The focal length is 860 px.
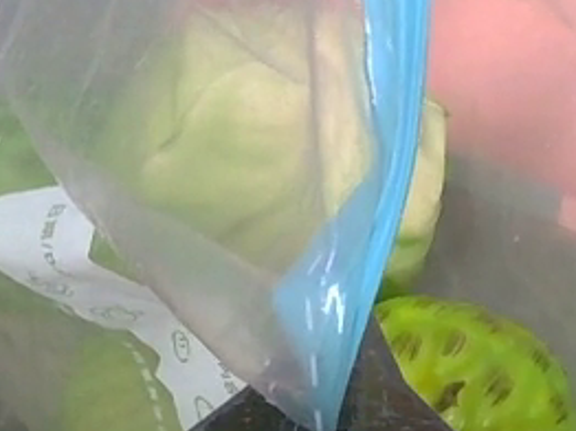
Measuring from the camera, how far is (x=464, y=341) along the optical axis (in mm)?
190

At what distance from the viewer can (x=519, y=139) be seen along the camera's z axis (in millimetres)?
371

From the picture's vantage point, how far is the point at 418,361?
186 millimetres

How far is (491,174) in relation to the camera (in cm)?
36.8

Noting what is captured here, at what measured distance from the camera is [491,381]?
0.186 m

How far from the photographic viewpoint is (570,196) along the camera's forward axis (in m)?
0.374

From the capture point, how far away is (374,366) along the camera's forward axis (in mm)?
114

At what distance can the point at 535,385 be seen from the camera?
18.8cm

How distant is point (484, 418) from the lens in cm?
18.2
